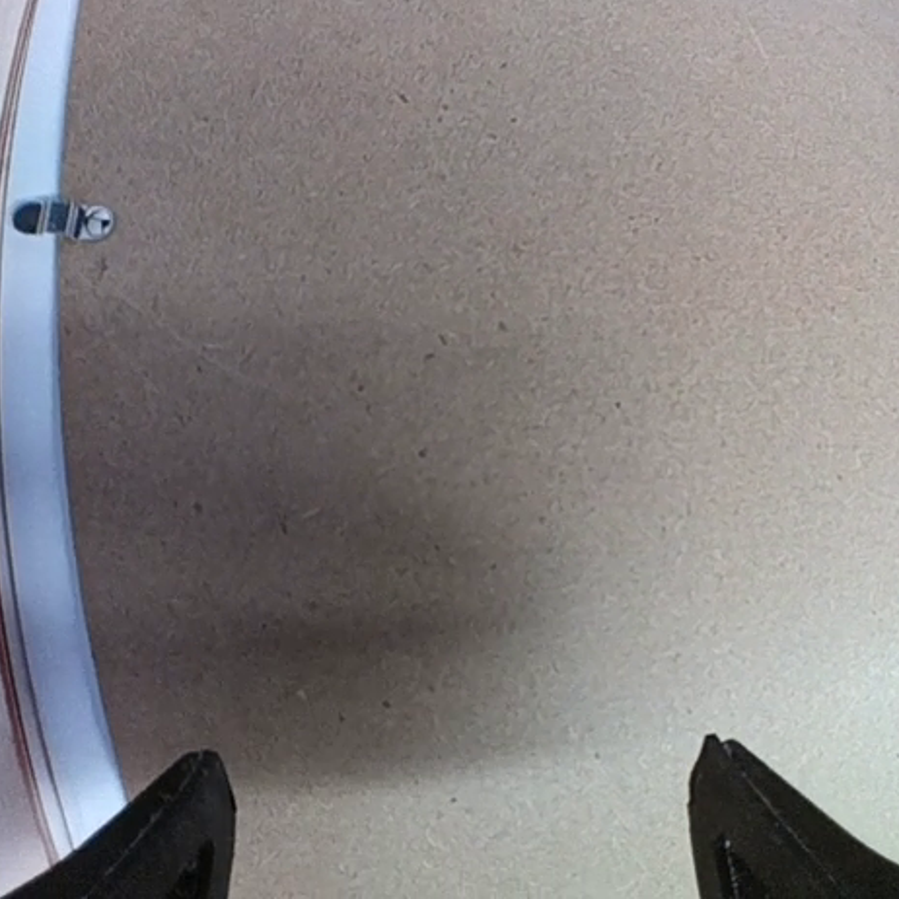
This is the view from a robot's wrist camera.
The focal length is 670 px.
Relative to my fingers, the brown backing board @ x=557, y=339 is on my right.
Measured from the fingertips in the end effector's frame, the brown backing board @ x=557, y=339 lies 2.1 cm to the right, 4.7 cm up and 7.9 cm forward.
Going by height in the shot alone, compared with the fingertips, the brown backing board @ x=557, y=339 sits higher.
